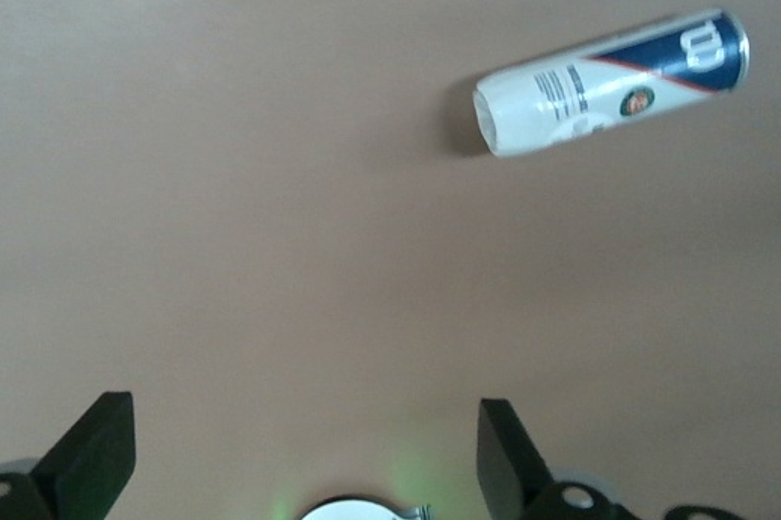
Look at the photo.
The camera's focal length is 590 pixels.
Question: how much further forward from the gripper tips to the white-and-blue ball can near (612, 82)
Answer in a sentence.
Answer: Along the gripper's pointing direction, the white-and-blue ball can near (612, 82) lies ahead of the fingertips by 32.4 cm.

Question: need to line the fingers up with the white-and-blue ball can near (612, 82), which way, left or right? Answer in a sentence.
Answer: Relative to my fingers, the white-and-blue ball can near (612, 82) is on my right.

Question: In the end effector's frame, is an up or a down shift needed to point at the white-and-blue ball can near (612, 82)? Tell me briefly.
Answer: Shift up.

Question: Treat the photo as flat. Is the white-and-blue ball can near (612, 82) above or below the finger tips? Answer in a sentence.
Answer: In the photo, the white-and-blue ball can near (612, 82) is above the finger tips.

